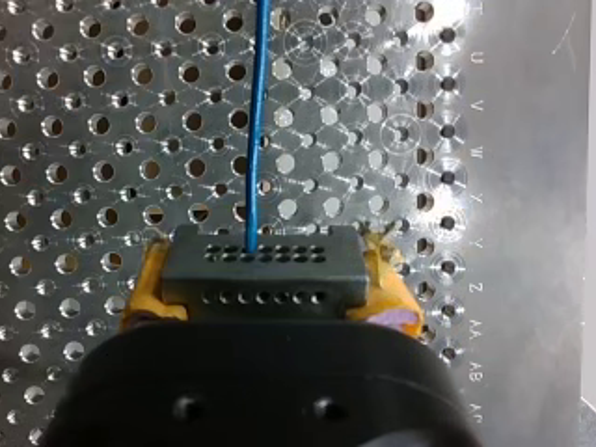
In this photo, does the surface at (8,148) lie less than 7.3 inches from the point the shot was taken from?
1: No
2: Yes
1: No
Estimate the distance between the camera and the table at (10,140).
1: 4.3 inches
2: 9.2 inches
2: 9.2 inches
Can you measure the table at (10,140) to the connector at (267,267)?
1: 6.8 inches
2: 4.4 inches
1: 6.8 inches
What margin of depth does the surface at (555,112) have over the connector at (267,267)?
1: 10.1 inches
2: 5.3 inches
2: 5.3 inches
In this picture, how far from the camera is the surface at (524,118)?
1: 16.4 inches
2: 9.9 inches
2: 9.9 inches
